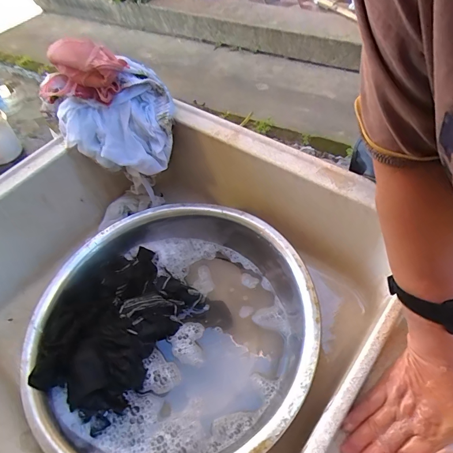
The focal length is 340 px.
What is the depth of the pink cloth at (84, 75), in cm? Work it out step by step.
Edge pixels: (41, 84), (120, 84)
Actual size: about 12.7 cm
Size in pixels = 120 - 41 = 79 px
Distance from the camera = focal length * actual size / size in pixels = 340 * 12.7 / 79 = 54.7 cm
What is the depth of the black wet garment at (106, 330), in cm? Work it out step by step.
Edge pixels: (151, 250), (37, 390)
Actual size: about 27.7 cm
Size in pixels = sqrt((151 - 37)^2 + (390 - 250)^2) = 181 px
Distance from the camera = focal length * actual size / size in pixels = 340 * 27.7 / 181 = 52.0 cm
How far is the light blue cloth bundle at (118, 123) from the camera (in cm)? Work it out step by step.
Edge pixels: (117, 55), (117, 171)
Actual size: about 19.4 cm
Size in pixels = 171 - 55 = 116 px
Distance from the camera = focal length * actual size / size in pixels = 340 * 19.4 / 116 = 56.9 cm
